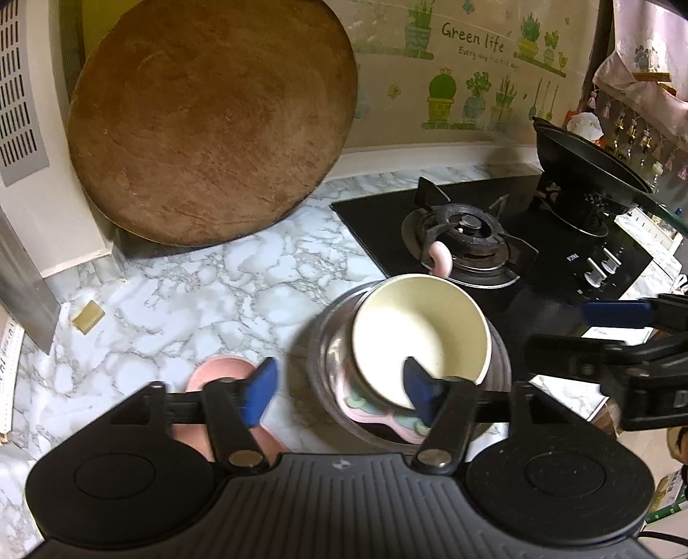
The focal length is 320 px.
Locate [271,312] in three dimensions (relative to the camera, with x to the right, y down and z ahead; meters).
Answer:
(-0.080, 0.031, 0.372)

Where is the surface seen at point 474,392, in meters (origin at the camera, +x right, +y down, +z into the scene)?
(0.041, 0.032, 0.089)

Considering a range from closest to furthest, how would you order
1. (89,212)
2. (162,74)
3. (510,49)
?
(162,74)
(89,212)
(510,49)

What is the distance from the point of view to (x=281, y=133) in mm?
382

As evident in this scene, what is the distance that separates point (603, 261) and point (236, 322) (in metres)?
0.630

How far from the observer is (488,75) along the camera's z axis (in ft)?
1.887

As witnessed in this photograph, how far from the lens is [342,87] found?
0.373 meters

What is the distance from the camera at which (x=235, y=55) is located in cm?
27.7

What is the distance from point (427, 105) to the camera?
58.2 centimetres

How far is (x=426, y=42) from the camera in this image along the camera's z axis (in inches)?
18.69

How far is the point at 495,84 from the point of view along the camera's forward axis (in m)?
0.599

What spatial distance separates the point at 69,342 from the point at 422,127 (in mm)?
741

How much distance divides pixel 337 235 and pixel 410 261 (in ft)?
0.386

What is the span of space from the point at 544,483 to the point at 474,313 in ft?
0.715

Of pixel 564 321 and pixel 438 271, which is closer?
pixel 438 271

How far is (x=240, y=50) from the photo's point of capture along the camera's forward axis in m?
0.274

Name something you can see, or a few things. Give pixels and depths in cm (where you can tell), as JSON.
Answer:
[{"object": "black wok", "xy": [589, 168], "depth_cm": 42.7}, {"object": "steel basin", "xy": [320, 344], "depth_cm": 27.1}, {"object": "round wooden board", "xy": [214, 125], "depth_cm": 32.7}, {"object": "cream bowl", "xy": [419, 329], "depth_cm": 27.3}, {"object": "pink plate", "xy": [219, 372]}, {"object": "marble counter", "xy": [171, 301], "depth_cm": 37.2}]

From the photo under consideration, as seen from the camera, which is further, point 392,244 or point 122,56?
point 392,244
